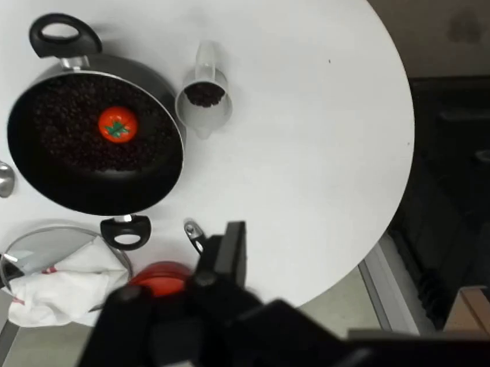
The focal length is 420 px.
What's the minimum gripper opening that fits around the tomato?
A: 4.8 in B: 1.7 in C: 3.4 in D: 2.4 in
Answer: D
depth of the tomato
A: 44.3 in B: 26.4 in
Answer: B
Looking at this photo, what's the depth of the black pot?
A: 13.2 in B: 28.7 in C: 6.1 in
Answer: B
